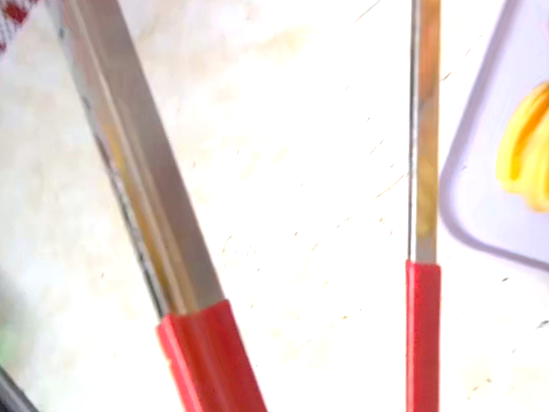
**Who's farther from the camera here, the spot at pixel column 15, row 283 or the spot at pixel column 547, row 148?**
spot at pixel column 15, row 283

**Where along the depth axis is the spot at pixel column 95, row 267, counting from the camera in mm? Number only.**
419

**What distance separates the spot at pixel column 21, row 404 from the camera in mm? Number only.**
408

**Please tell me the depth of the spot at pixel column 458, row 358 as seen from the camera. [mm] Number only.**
231

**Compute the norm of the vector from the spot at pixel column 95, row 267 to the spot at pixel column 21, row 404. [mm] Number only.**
97

